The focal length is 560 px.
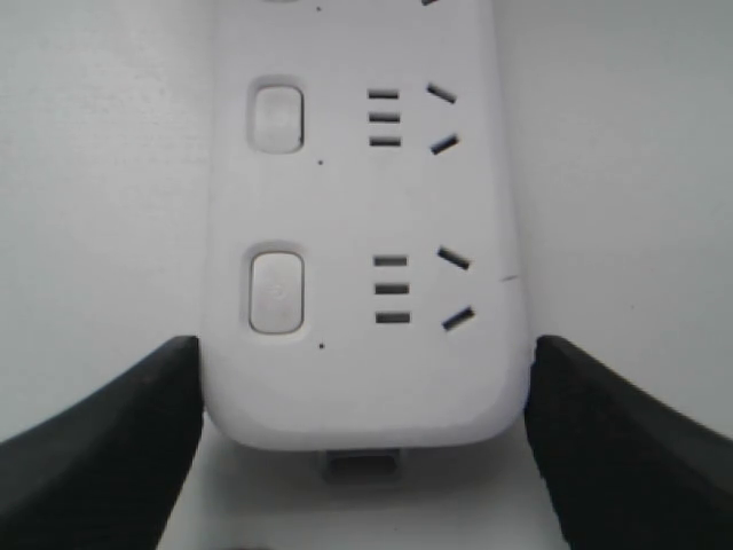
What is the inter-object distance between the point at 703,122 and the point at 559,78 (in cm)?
4.8

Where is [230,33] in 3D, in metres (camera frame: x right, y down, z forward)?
(-0.034, -0.055, 0.146)

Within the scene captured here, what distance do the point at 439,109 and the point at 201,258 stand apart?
0.244ft

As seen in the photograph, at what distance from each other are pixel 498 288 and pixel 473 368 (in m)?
0.019

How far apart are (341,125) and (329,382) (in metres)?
0.061

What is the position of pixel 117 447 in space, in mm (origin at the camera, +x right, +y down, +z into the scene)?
(-37, 29, 85)

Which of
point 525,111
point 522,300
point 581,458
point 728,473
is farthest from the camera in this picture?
point 525,111

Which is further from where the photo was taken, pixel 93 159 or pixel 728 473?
pixel 93 159

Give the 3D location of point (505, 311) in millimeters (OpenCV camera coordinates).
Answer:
(31, 14, 125)

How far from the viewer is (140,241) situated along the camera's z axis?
0.154m

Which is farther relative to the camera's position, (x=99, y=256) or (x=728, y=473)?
(x=99, y=256)

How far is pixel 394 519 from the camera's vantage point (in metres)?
0.138

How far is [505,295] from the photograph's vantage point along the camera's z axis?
4.97 inches

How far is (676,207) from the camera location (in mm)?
171

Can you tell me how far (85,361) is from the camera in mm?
143

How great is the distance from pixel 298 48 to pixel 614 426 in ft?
0.363

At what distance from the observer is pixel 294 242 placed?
0.415 ft

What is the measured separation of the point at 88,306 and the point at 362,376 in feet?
0.255

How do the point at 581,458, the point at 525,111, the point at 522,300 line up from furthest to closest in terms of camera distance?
the point at 525,111, the point at 522,300, the point at 581,458

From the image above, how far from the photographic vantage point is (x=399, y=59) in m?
0.144

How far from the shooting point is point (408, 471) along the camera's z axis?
0.142m

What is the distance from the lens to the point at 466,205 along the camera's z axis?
0.132 metres
